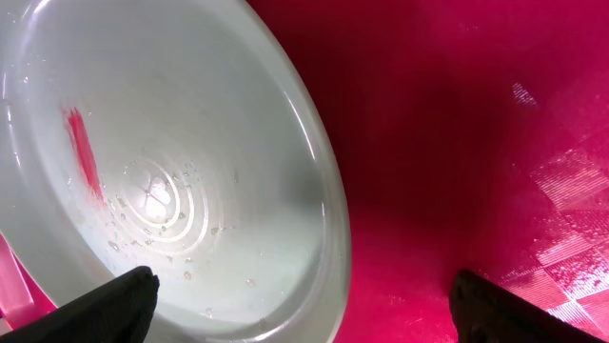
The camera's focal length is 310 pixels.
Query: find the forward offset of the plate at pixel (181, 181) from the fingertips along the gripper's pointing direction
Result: 1.7 in
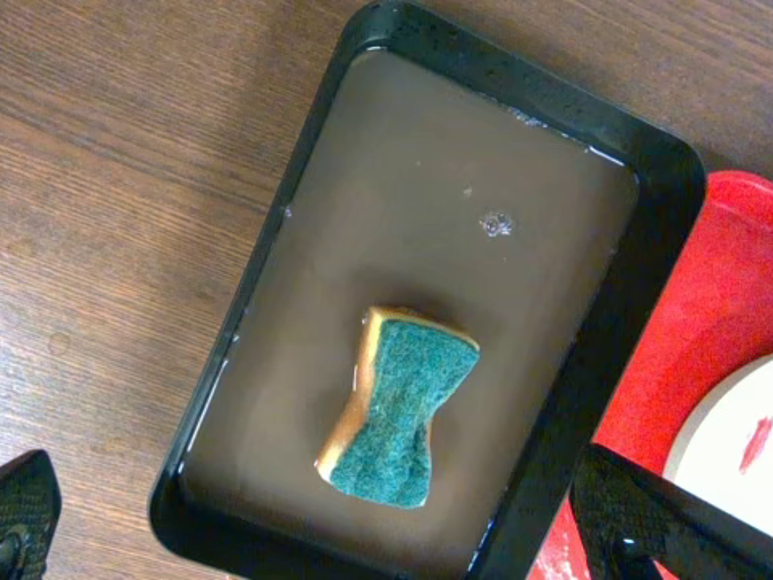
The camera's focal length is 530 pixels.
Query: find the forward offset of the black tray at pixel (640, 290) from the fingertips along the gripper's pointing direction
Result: 6.4 in
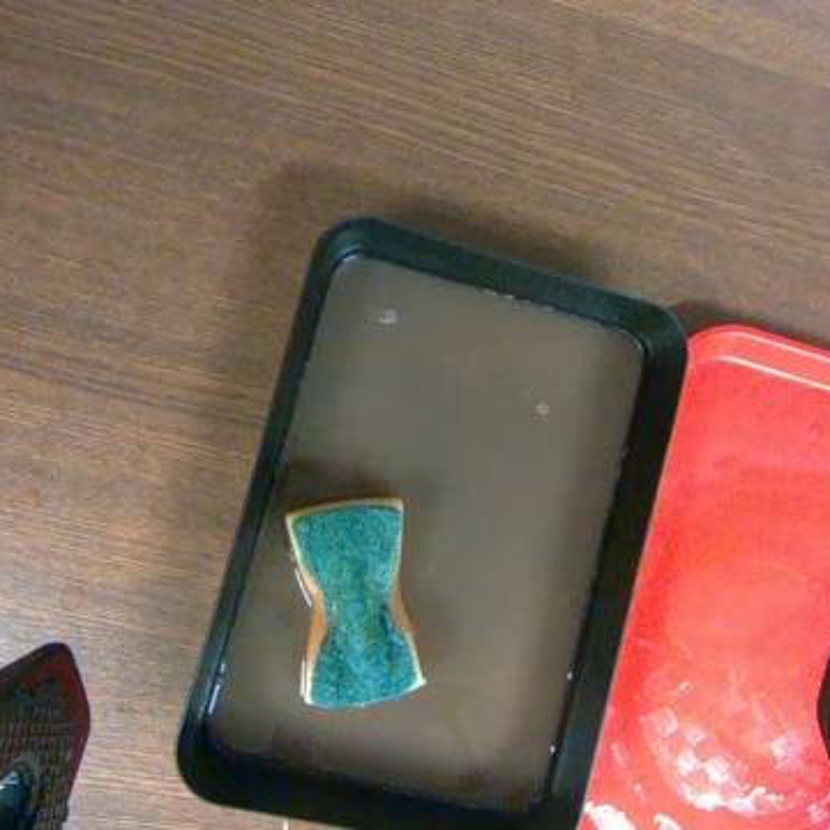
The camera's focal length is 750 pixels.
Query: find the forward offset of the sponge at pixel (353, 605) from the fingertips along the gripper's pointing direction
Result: 8.0 in
